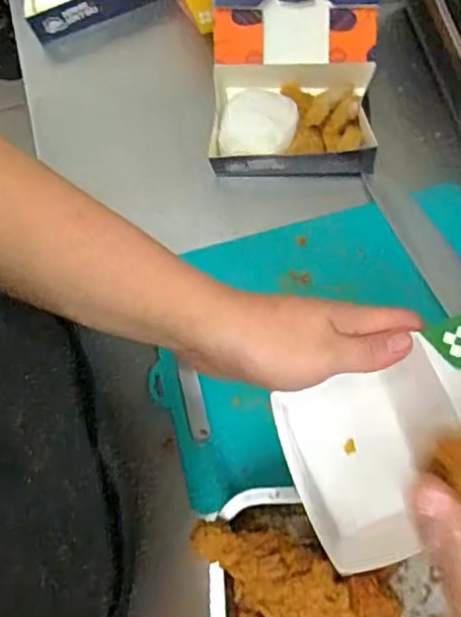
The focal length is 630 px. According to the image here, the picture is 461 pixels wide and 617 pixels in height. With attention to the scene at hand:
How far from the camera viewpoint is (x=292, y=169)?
0.67m

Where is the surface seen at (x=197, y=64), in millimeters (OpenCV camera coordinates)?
(-41, -302, 739)

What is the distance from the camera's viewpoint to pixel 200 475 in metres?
0.65

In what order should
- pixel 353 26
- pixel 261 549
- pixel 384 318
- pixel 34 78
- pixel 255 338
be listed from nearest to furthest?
pixel 255 338 → pixel 384 318 → pixel 261 549 → pixel 353 26 → pixel 34 78

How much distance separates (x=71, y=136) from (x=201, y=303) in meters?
0.47

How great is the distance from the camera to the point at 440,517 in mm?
319

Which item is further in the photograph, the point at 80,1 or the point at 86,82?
the point at 86,82

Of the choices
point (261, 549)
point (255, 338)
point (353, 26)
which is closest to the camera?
point (255, 338)

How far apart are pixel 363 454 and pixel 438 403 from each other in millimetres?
63

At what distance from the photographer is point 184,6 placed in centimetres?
63.9

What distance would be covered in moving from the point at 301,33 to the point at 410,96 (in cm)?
15.4

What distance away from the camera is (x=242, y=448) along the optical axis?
639 millimetres

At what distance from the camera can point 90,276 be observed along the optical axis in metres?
0.38

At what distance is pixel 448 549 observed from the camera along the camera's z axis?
312 millimetres

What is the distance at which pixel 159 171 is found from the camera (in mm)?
778

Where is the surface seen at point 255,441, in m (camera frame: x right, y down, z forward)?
(0.025, 0.123, 0.637)

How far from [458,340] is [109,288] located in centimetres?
22.6

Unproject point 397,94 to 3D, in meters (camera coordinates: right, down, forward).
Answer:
(0.196, -0.251, 0.695)

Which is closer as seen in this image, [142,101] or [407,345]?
[407,345]

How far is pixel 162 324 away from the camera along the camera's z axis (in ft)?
1.27

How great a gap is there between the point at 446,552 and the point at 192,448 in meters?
0.36

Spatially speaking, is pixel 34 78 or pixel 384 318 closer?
pixel 384 318

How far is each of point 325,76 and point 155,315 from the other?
1.329 feet
